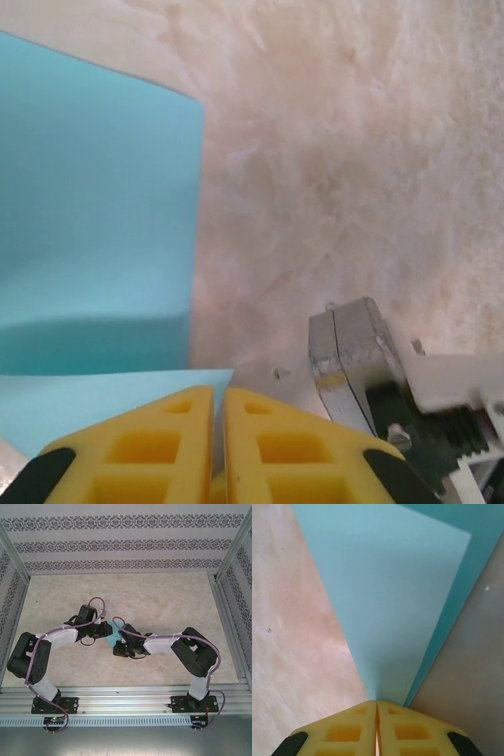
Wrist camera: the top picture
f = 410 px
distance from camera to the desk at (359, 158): 265 millimetres
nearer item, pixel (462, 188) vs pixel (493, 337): pixel (462, 188)
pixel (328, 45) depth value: 241 millimetres
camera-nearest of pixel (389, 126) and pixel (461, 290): pixel (389, 126)
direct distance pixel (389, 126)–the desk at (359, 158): 49 millimetres
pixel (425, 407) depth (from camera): 111 millimetres
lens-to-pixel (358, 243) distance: 265 millimetres
